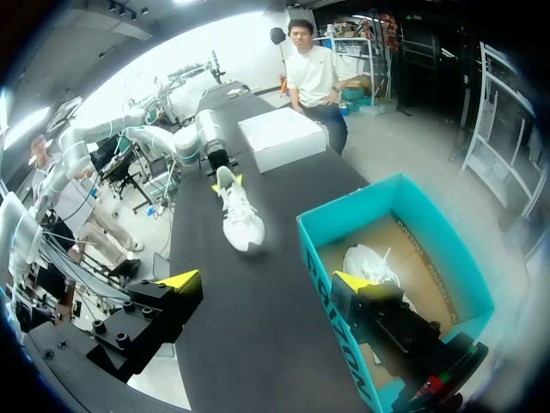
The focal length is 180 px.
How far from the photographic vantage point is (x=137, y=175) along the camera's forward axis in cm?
302.7

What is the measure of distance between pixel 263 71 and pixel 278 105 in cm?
150.5

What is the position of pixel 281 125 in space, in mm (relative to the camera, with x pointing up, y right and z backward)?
(365, 53, -736)

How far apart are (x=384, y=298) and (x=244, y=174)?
0.695m

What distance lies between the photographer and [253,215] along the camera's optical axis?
46.8cm

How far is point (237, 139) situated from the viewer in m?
0.955

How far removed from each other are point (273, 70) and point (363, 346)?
17.567ft

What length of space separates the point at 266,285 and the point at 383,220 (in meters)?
0.354

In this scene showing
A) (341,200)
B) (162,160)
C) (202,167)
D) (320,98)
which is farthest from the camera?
(162,160)

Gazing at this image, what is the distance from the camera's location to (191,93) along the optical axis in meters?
3.396

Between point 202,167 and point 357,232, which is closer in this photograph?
point 357,232

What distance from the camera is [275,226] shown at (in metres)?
0.517

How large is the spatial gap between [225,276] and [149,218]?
2083 millimetres

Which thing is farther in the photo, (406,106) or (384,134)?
(406,106)

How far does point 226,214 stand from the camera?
522 mm

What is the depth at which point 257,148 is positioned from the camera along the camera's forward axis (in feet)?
2.098

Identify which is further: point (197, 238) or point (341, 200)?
point (197, 238)

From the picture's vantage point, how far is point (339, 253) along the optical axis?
40.7 cm

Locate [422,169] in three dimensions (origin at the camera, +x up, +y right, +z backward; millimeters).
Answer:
(446, 1732, -1471)

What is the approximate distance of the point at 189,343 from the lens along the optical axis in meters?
0.333

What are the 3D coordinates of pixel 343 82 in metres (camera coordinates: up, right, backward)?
(1.029, 0.604, -1.126)

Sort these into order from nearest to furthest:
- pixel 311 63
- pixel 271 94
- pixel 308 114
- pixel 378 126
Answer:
pixel 311 63
pixel 308 114
pixel 378 126
pixel 271 94

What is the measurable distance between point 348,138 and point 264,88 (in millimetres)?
3366
